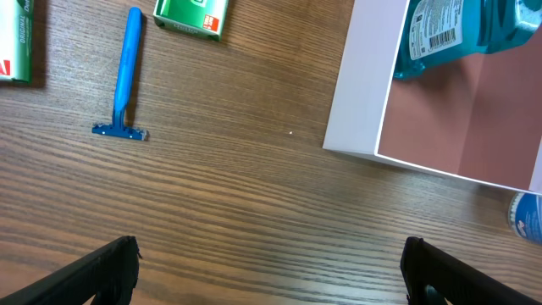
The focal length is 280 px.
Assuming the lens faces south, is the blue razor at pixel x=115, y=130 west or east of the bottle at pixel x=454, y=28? east
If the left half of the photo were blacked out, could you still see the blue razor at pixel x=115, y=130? no
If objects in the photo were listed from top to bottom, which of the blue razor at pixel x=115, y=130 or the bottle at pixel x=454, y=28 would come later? the blue razor
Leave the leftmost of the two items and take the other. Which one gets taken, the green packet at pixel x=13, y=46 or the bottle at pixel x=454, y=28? the bottle
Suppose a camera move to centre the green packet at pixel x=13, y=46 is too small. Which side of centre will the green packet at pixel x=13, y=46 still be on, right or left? left
